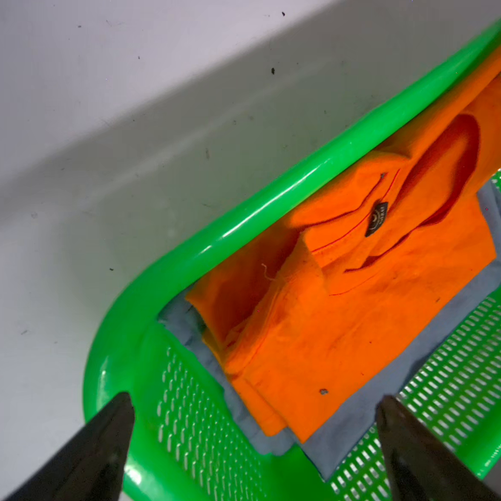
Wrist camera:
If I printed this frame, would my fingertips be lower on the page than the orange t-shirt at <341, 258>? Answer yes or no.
Yes
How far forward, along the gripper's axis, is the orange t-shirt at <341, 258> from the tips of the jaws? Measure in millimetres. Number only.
113
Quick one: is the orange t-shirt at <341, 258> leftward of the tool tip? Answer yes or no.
No
